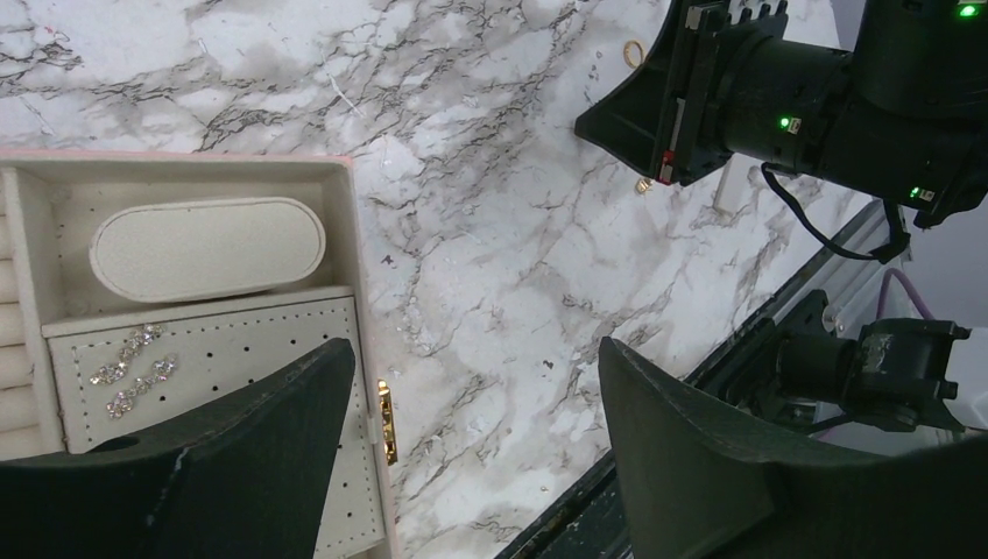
### Suppose you trimmed away the right half of the picture. Would most of the beige oval cushion @ (207, 247) remain?
Yes

### Relative to the beige oval cushion @ (207, 247), is the camera's pointing error a rightward one?
Yes

